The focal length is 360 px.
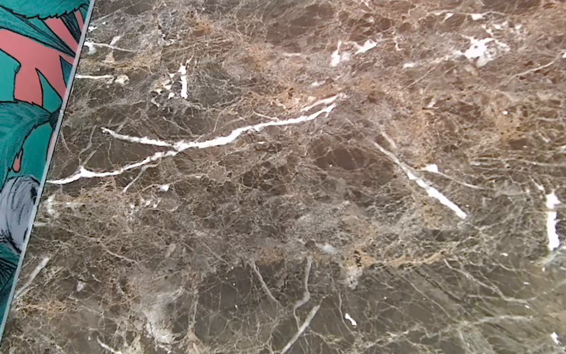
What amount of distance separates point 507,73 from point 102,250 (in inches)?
14.32

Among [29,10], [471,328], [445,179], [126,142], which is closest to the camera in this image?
[471,328]

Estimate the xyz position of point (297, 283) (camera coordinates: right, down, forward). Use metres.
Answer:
(0.009, 0.075, 0.271)

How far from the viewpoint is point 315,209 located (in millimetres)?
293

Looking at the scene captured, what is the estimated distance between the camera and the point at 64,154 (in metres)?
0.345

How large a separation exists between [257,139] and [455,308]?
0.634 feet

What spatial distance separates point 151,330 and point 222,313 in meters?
0.057

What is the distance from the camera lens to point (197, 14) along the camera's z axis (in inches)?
15.62

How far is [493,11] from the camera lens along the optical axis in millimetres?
347

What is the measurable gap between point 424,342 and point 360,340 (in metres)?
0.040

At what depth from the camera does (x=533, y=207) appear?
0.901ft

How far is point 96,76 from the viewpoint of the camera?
0.382 metres

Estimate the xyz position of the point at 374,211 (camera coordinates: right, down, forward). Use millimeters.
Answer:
(68, 25, 286)

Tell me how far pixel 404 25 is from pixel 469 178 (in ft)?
0.487

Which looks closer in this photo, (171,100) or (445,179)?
(445,179)

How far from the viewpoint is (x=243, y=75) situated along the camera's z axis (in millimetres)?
355

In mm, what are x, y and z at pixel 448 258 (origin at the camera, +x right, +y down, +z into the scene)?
(114, 54, 267)

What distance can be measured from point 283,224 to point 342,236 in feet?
0.153

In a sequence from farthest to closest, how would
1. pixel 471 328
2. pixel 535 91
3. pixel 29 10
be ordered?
pixel 29 10 > pixel 535 91 > pixel 471 328

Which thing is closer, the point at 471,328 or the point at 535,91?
the point at 471,328

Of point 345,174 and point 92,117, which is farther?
point 92,117

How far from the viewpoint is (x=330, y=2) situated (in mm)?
378

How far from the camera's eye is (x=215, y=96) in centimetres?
35.0
